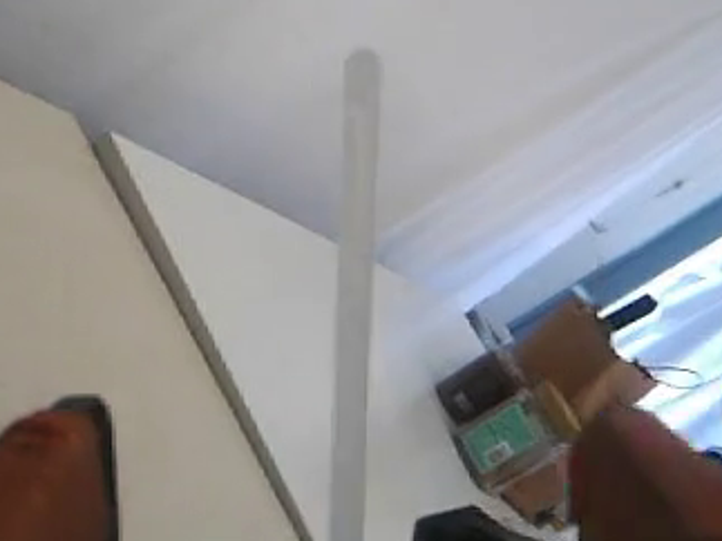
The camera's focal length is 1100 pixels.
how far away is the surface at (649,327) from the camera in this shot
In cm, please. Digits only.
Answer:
367.0
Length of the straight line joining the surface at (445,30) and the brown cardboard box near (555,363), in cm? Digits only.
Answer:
49.8
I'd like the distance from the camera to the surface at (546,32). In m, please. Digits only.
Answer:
1.602
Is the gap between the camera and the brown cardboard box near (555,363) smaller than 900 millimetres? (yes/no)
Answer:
No
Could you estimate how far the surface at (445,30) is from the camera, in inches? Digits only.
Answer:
57.3
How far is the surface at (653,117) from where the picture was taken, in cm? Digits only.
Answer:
211.2
